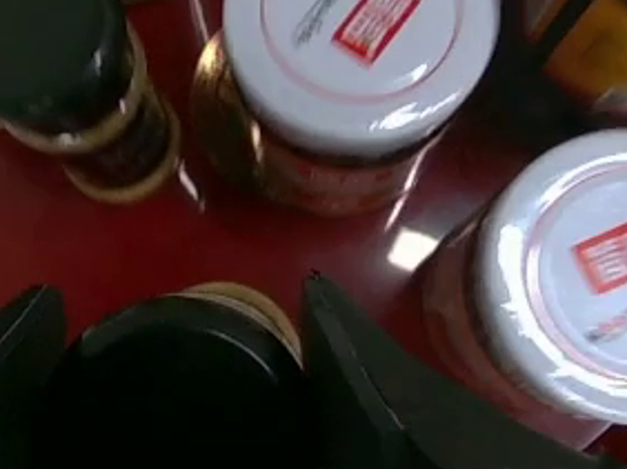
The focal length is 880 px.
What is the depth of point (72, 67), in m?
0.189
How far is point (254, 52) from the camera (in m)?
0.197
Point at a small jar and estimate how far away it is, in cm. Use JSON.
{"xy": [45, 50], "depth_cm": 19.1}
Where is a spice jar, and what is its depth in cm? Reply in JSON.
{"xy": [614, 292], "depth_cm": 17.8}
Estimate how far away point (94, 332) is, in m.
0.125
